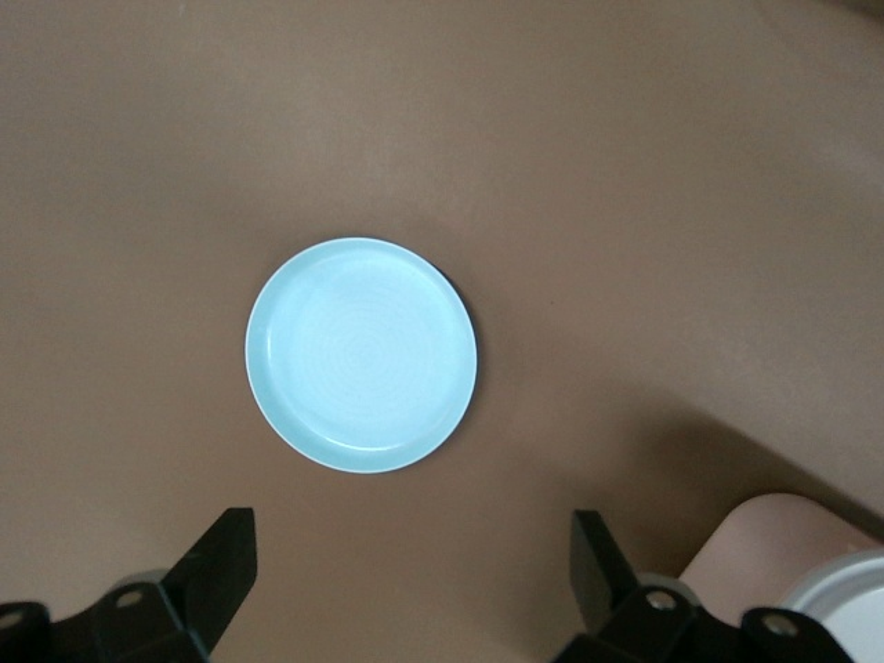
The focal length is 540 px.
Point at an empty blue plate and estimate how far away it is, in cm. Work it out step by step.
Pixel: (362, 354)
Edges: (361, 238), (361, 473)
Size in the image = 473 - 238 = 235 px
True size ≈ 18.7 cm
Distance from the camera = focal length × true size / size in the image = 540 × 18.7 / 235 = 43.0 cm
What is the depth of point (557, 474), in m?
0.429
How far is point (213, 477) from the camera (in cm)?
46.8
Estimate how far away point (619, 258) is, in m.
0.402
